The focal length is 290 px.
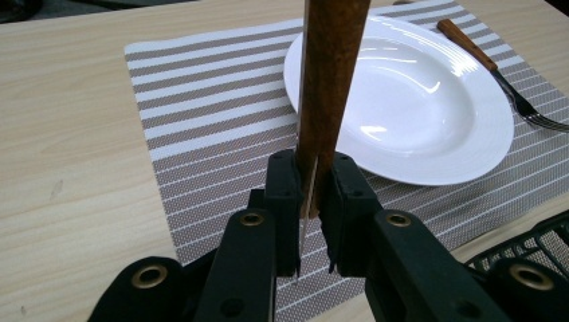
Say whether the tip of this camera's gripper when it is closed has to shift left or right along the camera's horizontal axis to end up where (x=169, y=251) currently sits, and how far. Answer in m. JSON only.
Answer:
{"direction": "left", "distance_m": 0.089}

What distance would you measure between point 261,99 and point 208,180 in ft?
0.321

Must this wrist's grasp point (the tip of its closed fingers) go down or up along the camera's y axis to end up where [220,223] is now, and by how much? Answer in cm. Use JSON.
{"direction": "down", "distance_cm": 3.8}

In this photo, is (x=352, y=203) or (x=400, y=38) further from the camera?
(x=400, y=38)

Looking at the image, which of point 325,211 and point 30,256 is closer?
point 325,211

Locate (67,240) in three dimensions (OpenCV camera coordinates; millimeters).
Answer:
(-148, 54, 197)

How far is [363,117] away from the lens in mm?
275

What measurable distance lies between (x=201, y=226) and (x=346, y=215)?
158 millimetres

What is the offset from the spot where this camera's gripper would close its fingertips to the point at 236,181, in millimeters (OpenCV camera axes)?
(-48, 9, 120)

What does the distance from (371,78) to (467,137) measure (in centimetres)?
10.9

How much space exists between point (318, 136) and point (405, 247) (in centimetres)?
3.5

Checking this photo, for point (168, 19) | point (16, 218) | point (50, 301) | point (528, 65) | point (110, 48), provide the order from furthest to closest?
point (528, 65), point (168, 19), point (110, 48), point (16, 218), point (50, 301)

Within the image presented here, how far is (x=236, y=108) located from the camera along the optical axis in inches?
10.79

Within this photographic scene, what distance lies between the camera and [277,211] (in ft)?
0.251

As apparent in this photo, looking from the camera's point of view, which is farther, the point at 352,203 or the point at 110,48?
the point at 110,48

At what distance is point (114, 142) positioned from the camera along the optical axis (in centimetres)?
24.1

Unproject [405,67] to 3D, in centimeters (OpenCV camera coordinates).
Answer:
(13.0, -10.0, 31.1)

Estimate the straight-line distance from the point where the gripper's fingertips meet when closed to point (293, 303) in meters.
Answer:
0.116

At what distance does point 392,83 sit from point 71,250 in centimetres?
31.2

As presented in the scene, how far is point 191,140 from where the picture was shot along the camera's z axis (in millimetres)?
250

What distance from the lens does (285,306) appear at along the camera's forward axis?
0.190 meters

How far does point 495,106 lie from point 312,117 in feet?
0.872

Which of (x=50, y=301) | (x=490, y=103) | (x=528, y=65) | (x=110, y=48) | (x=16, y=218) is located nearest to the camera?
(x=50, y=301)

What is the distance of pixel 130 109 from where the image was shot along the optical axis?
26.1cm

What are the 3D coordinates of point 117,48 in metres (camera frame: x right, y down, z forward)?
(-0.173, -0.116, 0.300)

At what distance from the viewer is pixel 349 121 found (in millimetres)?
271

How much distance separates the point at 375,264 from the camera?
76 mm
